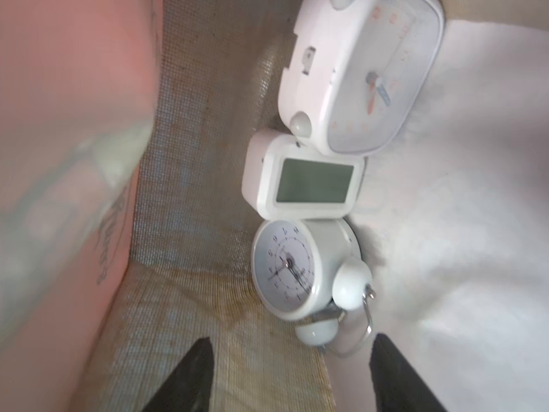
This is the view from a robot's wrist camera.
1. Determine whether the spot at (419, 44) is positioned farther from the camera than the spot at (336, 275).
Nope.
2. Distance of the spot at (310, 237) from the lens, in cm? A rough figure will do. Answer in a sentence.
The z-distance from the camera to the spot at (310, 237) is 19 cm.
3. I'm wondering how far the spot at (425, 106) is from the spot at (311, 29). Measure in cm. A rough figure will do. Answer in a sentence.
Taking depth into account, the spot at (311, 29) and the spot at (425, 106) are 8 cm apart.
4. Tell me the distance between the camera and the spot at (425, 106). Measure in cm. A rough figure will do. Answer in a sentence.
The camera is separated from the spot at (425, 106) by 17 cm.
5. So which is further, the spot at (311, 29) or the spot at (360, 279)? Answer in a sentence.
Comparing the spot at (311, 29) with the spot at (360, 279), the object at greater depth is the spot at (360, 279).
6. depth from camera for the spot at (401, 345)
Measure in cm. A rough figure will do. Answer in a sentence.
The spot at (401, 345) has a depth from the camera of 17 cm.
